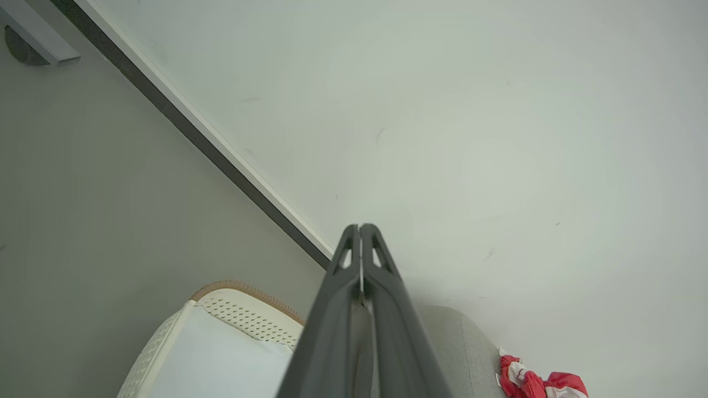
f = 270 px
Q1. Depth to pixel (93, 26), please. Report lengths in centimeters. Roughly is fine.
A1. 49 cm.

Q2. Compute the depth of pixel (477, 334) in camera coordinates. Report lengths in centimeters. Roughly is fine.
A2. 65 cm.

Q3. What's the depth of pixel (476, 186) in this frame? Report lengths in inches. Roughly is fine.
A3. 24 in.

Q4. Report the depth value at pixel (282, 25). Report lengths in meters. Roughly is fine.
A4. 0.47 m.

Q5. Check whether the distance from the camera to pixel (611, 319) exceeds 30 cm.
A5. Yes.

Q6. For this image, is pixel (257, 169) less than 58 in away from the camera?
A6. Yes.

